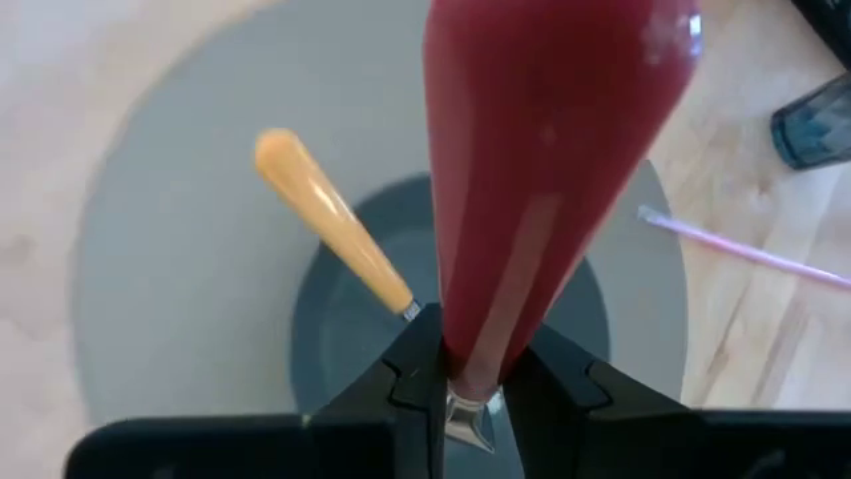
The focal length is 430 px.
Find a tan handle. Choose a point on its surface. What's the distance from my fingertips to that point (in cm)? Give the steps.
Where the fingertips would meet: pixel (468, 319), depth ≈ 11.0 cm
Tan handle: pixel (287, 166), depth ≈ 15.7 cm
Ahead = object depth − fingertip depth = 15.7 − 11.0 = 4.7 cm
Right of the fingertips ≈ -6.2 cm
Down from the fingertips ≈ -4.7 cm
Total distance = √(ahead² + right² + down²) = √(4.7² + (-6.2)² + (-4.7)²) = 9.1 cm
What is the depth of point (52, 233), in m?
0.200
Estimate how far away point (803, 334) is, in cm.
36.3
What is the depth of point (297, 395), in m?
0.222
